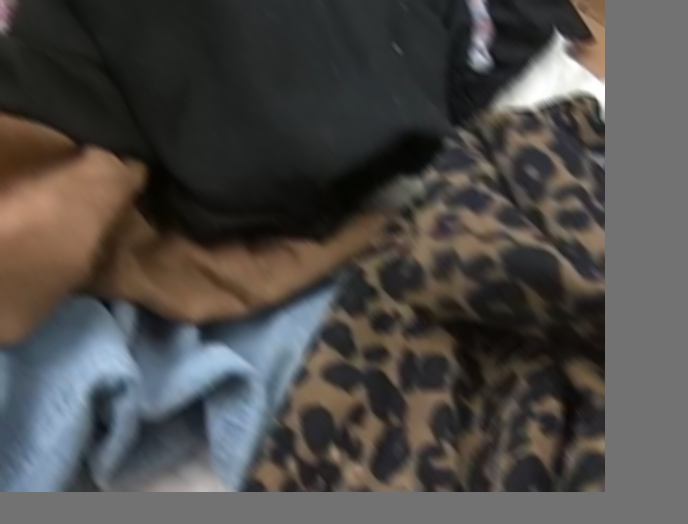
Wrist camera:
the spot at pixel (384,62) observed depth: 30.7 centimetres
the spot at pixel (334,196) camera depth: 30.4 centimetres
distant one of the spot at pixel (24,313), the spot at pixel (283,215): the spot at pixel (283,215)
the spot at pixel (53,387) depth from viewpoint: 22.5 centimetres
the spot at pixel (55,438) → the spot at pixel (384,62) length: 22.4 centimetres
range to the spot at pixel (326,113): 29.1 centimetres
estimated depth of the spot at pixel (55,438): 21.7 centimetres
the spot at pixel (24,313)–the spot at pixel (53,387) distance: 3.0 centimetres
